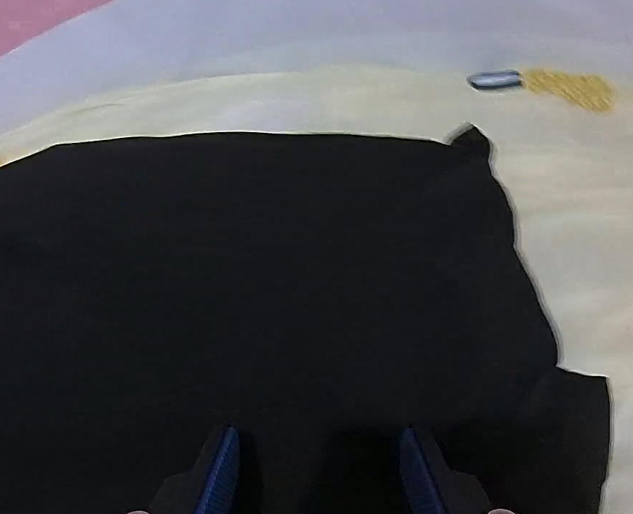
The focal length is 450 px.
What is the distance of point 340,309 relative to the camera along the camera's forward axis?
16.3 cm

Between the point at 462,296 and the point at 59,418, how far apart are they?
159mm

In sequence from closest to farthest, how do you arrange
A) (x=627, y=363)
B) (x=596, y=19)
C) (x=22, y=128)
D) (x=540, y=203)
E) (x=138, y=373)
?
(x=138, y=373)
(x=627, y=363)
(x=540, y=203)
(x=596, y=19)
(x=22, y=128)

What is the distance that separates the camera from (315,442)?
0.130 metres

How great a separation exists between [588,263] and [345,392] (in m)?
0.176

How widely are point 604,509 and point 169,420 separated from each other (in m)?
0.164

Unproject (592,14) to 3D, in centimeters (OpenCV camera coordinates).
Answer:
(32.5, -30.9, 40.4)

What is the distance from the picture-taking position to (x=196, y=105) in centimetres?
44.9

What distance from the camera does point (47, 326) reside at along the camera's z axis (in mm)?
158

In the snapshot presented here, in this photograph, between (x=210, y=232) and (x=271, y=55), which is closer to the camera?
(x=210, y=232)

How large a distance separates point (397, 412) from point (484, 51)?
474 millimetres

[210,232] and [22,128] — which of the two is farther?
[22,128]

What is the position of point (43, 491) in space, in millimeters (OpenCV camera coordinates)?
(-97, 78, 118)

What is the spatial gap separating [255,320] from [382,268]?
53 mm

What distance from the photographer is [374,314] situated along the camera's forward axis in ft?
0.529

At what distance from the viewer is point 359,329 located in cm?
15.7

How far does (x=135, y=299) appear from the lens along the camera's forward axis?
0.166 metres

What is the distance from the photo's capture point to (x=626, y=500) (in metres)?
0.121

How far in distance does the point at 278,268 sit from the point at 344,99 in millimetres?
286

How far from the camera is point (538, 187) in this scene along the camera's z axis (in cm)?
28.5

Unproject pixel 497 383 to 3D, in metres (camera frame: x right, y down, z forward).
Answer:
(0.064, 0.043, 0.143)

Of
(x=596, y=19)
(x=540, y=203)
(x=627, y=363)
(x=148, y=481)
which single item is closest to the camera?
(x=148, y=481)

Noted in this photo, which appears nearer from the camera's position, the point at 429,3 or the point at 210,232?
the point at 210,232
